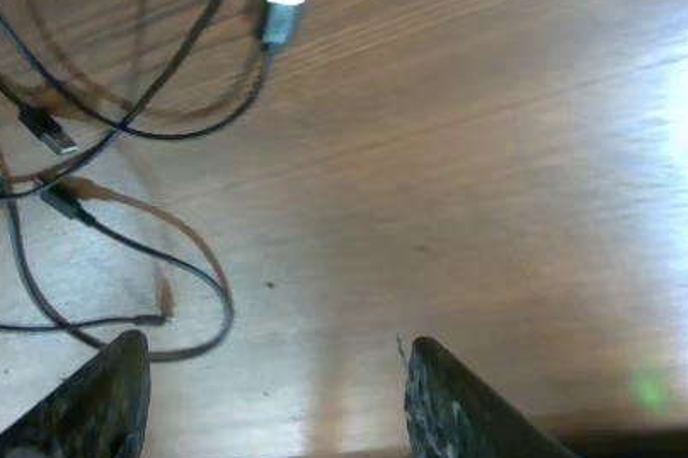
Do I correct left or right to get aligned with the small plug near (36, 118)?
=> Left
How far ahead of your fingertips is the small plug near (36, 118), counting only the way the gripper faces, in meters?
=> 0.188 metres
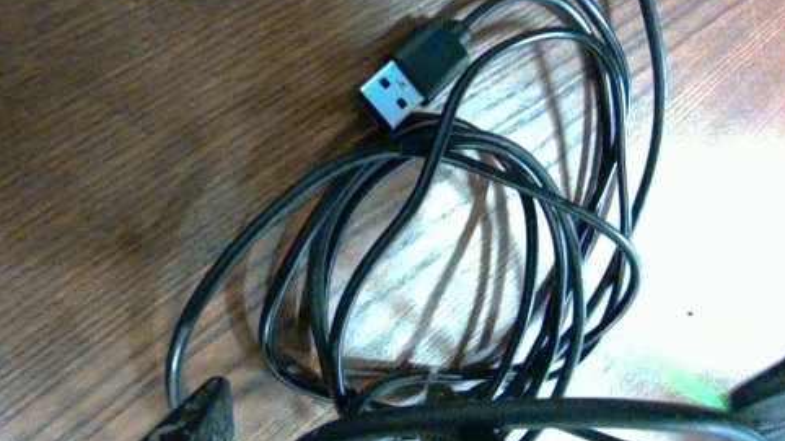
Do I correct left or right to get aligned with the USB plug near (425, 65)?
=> Right
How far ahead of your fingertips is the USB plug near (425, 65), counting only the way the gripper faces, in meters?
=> 0.062 metres
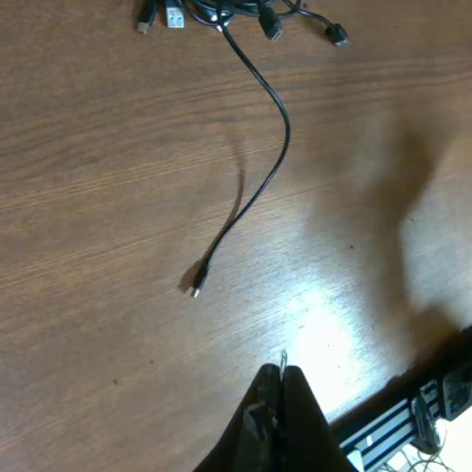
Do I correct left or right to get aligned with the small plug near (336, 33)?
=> Right
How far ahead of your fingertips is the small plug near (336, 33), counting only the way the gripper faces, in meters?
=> 0.344 metres
